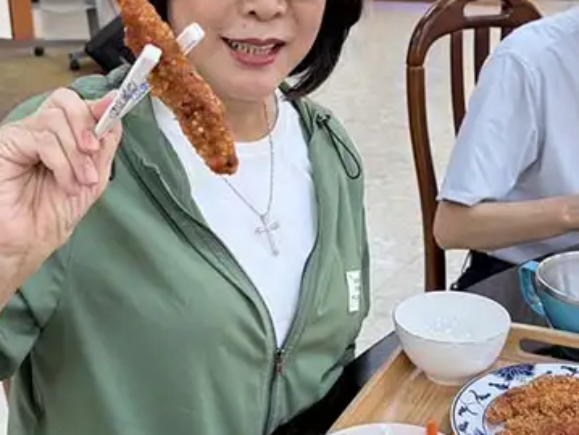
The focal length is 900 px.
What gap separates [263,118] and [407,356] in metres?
0.35

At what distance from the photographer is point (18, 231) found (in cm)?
75

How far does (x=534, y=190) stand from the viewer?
1.81m

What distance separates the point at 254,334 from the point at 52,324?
0.21 m

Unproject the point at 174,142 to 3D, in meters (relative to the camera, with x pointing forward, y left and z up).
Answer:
(1.04, 0.13, 0.09)

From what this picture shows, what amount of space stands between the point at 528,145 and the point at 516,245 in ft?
0.65

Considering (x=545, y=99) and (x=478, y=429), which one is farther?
(x=545, y=99)

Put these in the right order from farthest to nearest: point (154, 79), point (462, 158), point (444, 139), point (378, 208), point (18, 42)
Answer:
point (18, 42), point (444, 139), point (378, 208), point (462, 158), point (154, 79)

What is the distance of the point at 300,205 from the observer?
1.13 meters

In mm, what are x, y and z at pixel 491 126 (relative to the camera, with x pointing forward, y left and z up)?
(1695, -388, 175)

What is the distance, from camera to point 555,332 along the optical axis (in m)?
1.07

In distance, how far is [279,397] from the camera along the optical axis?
3.42 ft

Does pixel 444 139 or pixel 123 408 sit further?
pixel 444 139

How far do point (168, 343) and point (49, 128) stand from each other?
0.32 metres

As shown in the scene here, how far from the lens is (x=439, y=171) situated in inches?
177

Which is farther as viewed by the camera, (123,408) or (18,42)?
(18,42)

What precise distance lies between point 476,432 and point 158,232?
1.25ft

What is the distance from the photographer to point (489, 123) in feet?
5.56

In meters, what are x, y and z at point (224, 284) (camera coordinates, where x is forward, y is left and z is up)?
(0.97, 0.07, -0.07)

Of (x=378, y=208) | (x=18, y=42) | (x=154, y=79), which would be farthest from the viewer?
(x=18, y=42)

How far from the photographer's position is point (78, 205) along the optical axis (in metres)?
0.77

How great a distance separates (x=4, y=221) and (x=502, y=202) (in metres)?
1.18

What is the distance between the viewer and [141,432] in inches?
38.7
